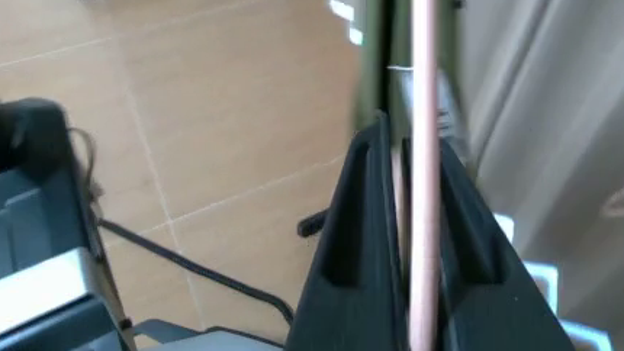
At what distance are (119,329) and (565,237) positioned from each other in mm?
901

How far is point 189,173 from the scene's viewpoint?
132.8 cm

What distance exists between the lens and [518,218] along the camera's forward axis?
111.6 centimetres

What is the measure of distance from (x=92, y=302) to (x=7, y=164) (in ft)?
0.561

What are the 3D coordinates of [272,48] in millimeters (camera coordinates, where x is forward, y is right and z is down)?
(1555, -126, -414)

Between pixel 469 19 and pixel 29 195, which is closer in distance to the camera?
pixel 29 195

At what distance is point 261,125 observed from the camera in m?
1.400

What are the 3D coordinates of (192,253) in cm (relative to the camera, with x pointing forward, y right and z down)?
(120.9, -28.9, 19.0)

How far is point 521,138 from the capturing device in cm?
94.6

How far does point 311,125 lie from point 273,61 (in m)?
0.285

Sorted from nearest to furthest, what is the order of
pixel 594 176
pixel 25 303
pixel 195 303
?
pixel 25 303 < pixel 594 176 < pixel 195 303

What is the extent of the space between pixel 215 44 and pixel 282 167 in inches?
20.97

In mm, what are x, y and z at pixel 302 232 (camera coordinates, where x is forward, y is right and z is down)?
(1219, -20, 144)

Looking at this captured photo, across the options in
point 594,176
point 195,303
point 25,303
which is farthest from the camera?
point 195,303

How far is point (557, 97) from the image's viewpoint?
32.47 inches

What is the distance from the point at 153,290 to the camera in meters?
1.167

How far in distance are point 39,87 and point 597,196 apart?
1.541 m

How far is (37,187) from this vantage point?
0.491 metres

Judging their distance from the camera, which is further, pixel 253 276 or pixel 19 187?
pixel 253 276

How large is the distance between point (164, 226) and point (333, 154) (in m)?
0.478

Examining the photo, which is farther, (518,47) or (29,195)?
(518,47)

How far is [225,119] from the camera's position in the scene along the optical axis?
1.419 m

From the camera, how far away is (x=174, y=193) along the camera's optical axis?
4.265ft
